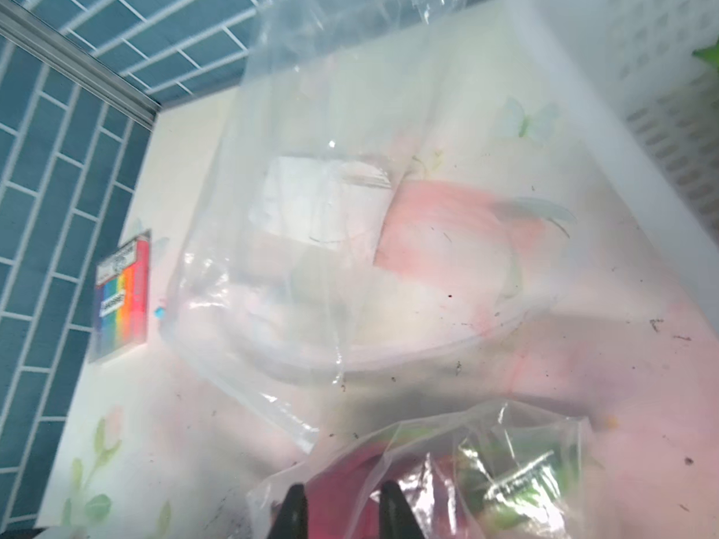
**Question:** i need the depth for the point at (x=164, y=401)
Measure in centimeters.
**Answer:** 39.3 centimetres

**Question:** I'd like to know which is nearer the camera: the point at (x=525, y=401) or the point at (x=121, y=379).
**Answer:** the point at (x=525, y=401)

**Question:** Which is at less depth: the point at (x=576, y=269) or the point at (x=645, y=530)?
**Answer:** the point at (x=645, y=530)

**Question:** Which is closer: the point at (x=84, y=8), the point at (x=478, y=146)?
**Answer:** the point at (x=478, y=146)

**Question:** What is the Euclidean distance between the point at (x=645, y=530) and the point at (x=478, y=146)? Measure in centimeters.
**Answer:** 23.6 centimetres

